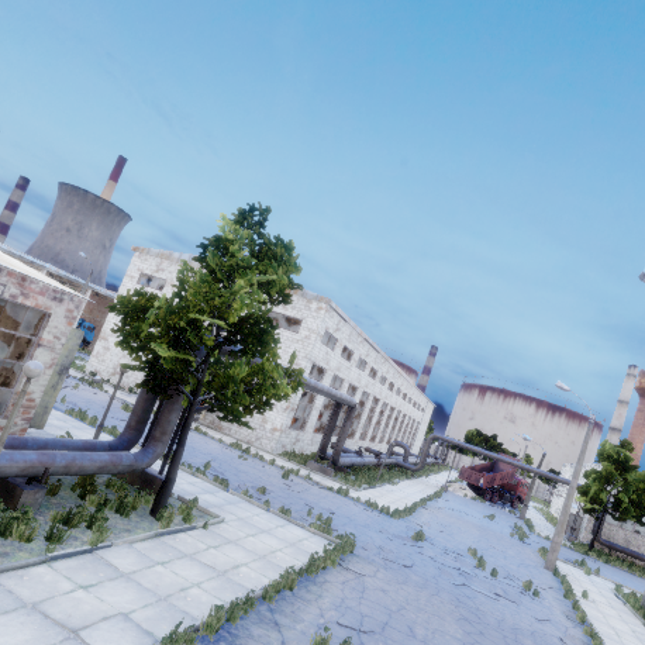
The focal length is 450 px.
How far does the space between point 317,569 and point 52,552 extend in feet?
21.2

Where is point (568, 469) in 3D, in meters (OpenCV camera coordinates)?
(34.29, 20.64, 59.18)

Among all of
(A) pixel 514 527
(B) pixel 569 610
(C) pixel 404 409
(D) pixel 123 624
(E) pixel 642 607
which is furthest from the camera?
(C) pixel 404 409

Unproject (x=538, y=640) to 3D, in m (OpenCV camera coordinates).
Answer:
(6.52, 9.59, 12.44)

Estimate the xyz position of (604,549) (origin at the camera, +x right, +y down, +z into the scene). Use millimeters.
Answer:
(26795, 21631, 39442)

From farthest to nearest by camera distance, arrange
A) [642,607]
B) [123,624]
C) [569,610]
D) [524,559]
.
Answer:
[524,559]
[642,607]
[569,610]
[123,624]

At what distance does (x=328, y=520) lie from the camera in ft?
56.2

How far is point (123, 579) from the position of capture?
865 cm

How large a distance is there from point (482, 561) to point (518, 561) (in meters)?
5.60

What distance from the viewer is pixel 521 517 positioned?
4335cm

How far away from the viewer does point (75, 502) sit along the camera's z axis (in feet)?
38.1

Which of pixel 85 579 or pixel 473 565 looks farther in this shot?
pixel 473 565

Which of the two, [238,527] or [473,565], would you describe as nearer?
[238,527]

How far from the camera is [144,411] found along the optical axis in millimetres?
14225

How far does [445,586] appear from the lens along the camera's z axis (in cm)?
1455

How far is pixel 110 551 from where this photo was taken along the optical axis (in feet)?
31.2

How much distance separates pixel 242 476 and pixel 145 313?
38.0ft

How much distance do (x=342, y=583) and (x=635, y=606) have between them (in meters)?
18.8

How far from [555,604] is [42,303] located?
21162 millimetres

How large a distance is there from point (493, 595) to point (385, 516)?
7.85 metres

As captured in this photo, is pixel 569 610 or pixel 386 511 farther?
pixel 386 511

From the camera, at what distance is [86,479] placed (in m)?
12.7

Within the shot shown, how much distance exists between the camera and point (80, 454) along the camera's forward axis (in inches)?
450
